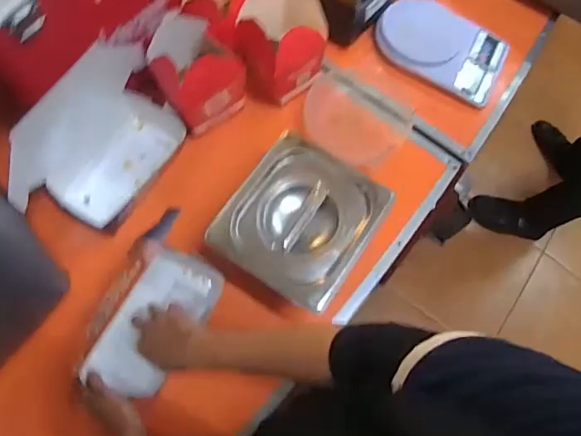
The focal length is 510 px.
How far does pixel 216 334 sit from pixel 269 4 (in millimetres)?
474

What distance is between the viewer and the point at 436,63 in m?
0.767

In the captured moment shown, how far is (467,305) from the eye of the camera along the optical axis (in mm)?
1419

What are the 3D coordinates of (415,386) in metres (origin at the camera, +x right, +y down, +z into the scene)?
(0.083, 0.113, 0.322)

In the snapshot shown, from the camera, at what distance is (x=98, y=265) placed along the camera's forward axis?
66.8 cm

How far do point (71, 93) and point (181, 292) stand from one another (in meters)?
0.351

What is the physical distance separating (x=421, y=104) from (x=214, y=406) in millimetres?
536

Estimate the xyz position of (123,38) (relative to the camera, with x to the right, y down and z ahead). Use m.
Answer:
(-0.226, -0.240, 0.634)

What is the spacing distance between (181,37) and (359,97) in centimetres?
27.7

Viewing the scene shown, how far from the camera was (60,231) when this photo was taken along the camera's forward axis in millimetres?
656

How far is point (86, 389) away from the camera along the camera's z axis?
0.542 metres

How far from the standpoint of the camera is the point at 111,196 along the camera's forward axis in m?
0.719

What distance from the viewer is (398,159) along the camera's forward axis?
71.2 cm

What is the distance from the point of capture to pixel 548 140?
1571mm

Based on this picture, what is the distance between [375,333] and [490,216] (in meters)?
1.185

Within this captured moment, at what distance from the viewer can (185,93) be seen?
64.1 centimetres

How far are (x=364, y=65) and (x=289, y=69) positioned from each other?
0.539 feet

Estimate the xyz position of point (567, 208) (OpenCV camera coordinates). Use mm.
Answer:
(914, -15, 1510)
